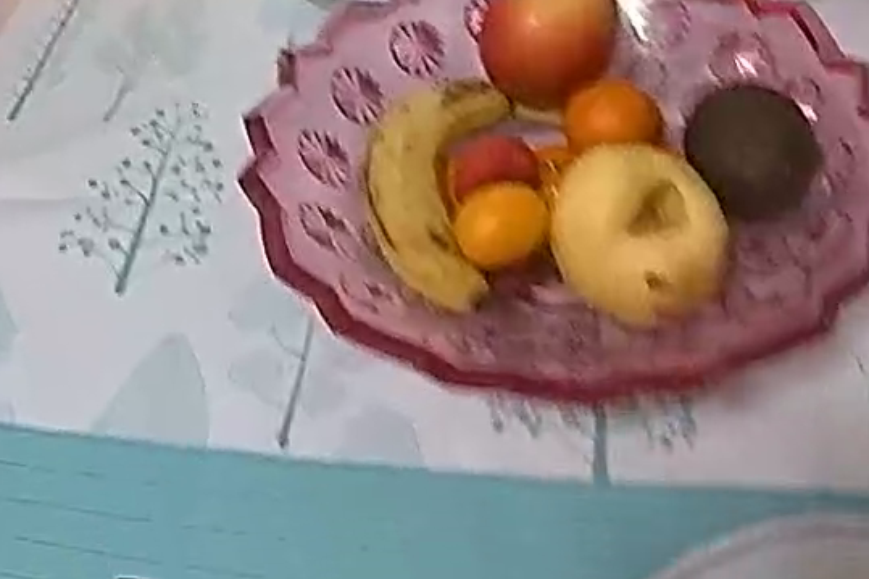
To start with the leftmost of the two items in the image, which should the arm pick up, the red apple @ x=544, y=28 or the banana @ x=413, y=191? The banana
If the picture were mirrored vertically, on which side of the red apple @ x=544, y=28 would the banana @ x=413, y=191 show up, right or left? Left
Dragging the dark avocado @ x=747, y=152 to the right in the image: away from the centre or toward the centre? Away from the centre
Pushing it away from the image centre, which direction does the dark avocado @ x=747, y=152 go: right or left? Right
